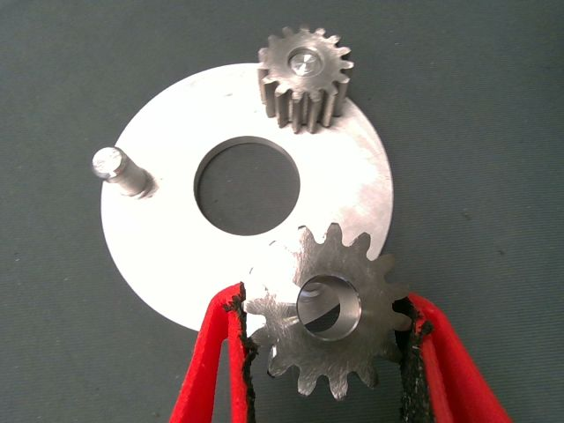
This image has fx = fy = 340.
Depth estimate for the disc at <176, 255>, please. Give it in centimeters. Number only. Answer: 15
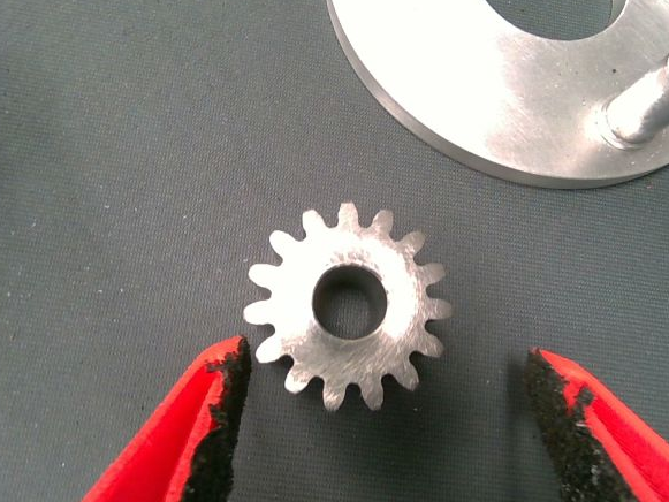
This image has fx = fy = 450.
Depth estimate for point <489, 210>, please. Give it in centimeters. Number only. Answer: 12
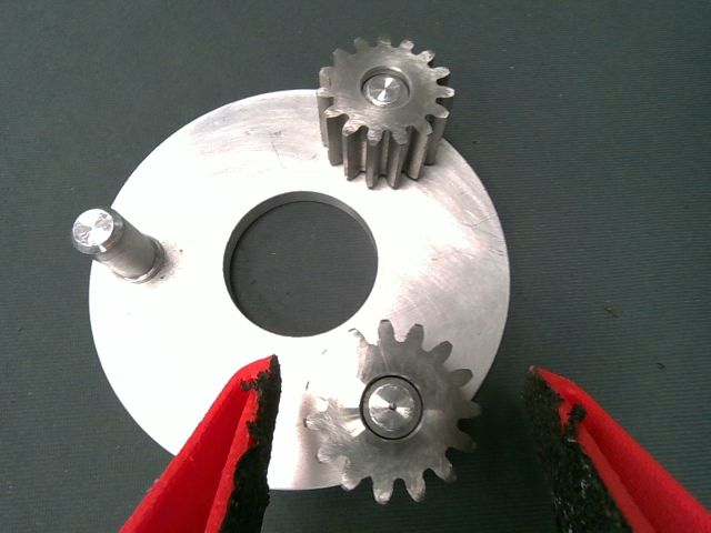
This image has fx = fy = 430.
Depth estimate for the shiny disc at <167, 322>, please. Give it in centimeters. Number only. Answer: 13
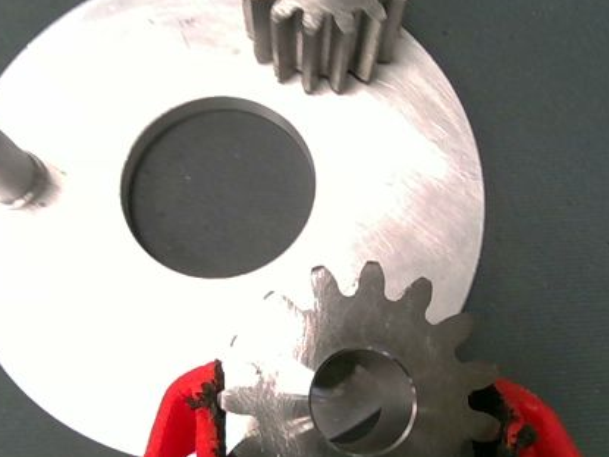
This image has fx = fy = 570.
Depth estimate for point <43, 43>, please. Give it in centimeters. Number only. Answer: 15
